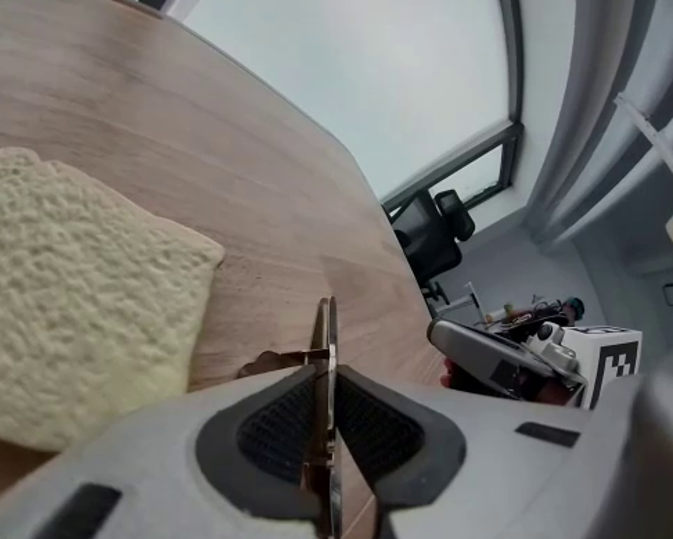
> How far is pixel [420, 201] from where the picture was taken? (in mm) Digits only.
1292
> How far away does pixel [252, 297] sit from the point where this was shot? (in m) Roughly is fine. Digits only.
0.13
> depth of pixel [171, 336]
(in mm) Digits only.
64
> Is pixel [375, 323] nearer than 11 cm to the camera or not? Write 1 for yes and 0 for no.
0
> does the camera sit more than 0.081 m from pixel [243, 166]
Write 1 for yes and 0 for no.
1
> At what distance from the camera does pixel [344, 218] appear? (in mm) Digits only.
311
